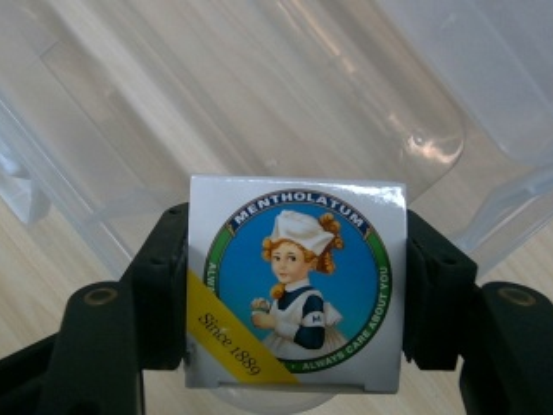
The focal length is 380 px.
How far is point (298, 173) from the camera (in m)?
0.229
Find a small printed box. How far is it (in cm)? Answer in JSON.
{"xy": [298, 239], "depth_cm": 8.1}
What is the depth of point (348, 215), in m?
0.082
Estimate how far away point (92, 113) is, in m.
0.228
